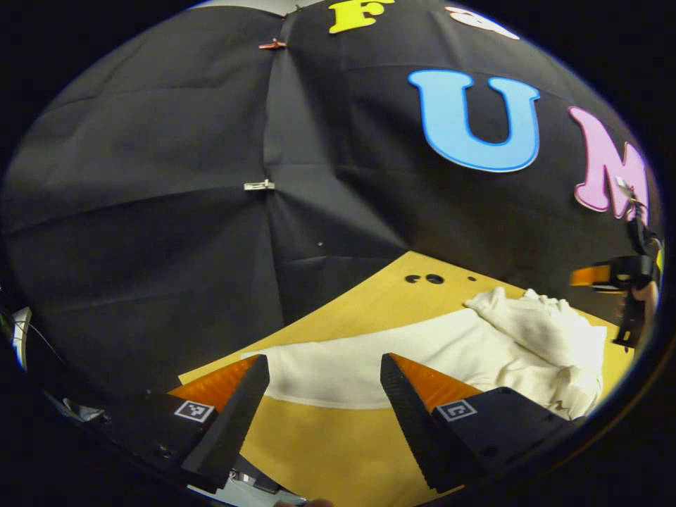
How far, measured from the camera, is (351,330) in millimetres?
396

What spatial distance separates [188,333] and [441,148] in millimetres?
979

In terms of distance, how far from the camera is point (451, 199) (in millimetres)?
551

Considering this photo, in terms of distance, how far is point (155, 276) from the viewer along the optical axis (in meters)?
0.497

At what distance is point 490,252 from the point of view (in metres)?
0.545

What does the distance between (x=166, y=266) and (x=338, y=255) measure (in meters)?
0.578

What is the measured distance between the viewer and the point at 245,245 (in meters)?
0.685

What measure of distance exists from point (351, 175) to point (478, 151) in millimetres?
415

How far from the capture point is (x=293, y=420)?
210mm

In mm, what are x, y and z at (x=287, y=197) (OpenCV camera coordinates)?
(-166, -213, 716)

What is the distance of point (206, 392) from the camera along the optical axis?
80 mm

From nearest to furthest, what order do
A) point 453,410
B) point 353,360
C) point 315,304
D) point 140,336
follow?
point 453,410, point 353,360, point 140,336, point 315,304

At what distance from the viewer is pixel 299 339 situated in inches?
14.36

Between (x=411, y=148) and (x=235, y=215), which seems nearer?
(x=411, y=148)

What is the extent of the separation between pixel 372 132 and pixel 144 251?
0.772m

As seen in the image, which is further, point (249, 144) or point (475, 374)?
point (249, 144)

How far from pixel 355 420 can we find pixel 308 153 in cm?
79.7

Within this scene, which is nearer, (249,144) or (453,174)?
(453,174)

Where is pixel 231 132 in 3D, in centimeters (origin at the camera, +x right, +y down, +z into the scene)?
(-32.1, -42.9, 54.4)

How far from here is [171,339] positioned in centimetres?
54.6

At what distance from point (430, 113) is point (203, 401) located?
683 mm

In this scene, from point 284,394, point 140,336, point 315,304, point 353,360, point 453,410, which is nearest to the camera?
point 453,410

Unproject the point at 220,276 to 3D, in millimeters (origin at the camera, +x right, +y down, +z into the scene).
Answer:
(-372, 82, 645)
